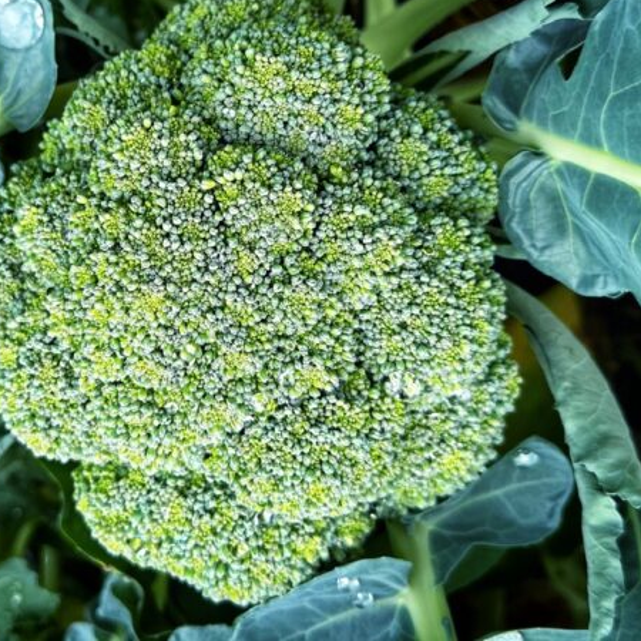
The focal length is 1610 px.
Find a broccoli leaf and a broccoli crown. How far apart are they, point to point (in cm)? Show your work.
Broccoli leaf: pixel (336, 607), depth ~ 45.7 cm
Broccoli crown: pixel (245, 294), depth ~ 42.7 cm
Offset across the image ~ 9.4 cm
Depth offset = 45.7 - 42.7 = 3.0 cm
Straight-line distance = sqrt(offset across the image**2 + depth offset**2) = sqrt(9.4**2 + 3.0**2) = 9.9 cm
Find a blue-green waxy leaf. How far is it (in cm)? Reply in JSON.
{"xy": [618, 503], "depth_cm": 44.9}
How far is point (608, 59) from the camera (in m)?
0.414
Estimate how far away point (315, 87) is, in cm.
42.8
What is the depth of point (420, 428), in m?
0.449
